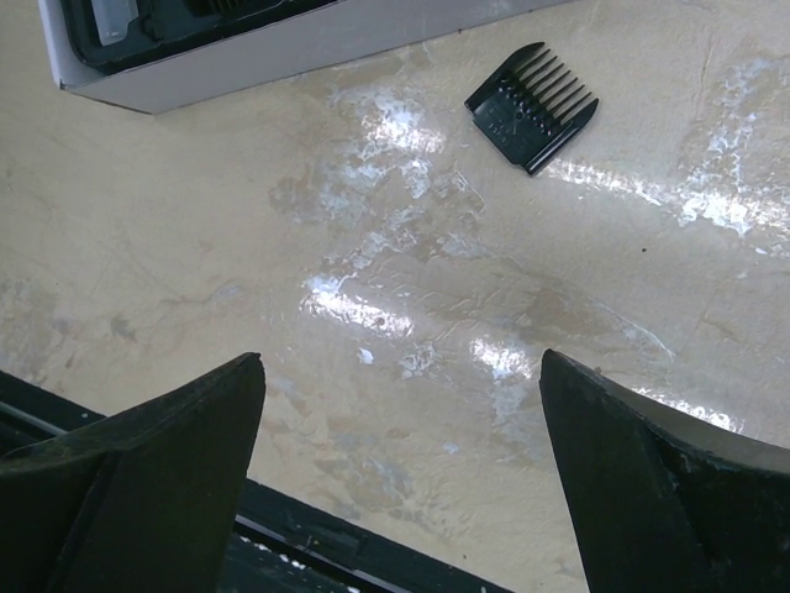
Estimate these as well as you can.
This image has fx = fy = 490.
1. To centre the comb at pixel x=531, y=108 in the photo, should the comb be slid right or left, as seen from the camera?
left
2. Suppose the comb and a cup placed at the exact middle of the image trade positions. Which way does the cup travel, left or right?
right
